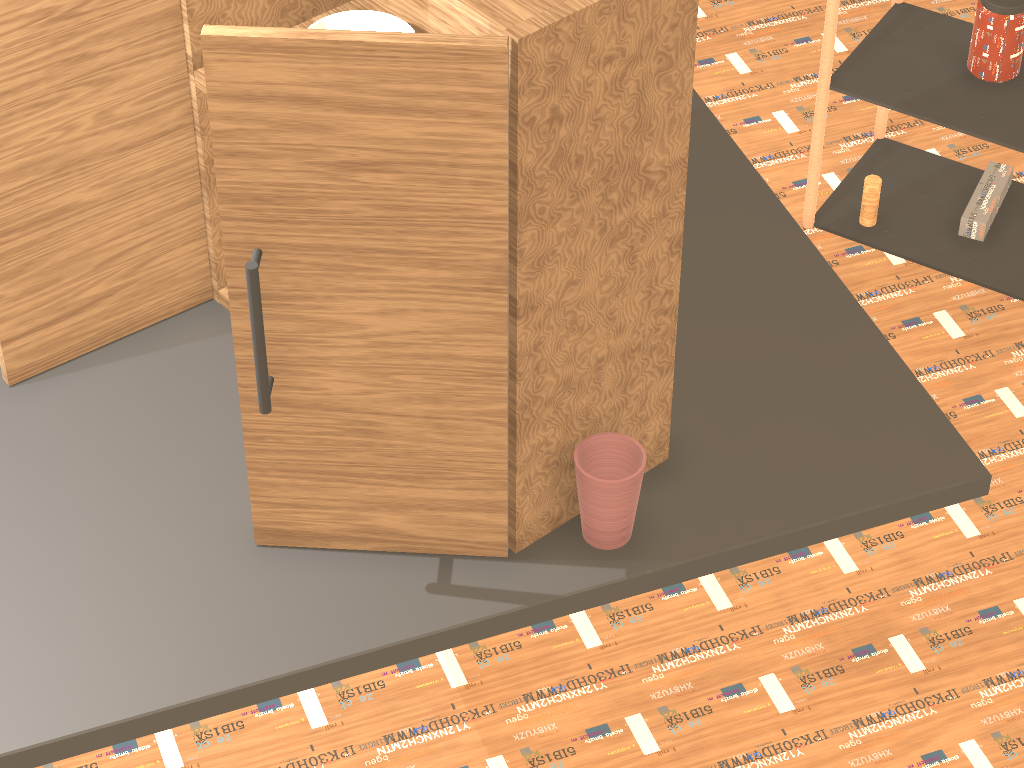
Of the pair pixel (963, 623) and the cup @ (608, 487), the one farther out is pixel (963, 623).
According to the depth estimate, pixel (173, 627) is 2.1 meters from the camera.
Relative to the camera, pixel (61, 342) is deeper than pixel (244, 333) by 0.4 meters.
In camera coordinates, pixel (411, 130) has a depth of 1.8 meters.
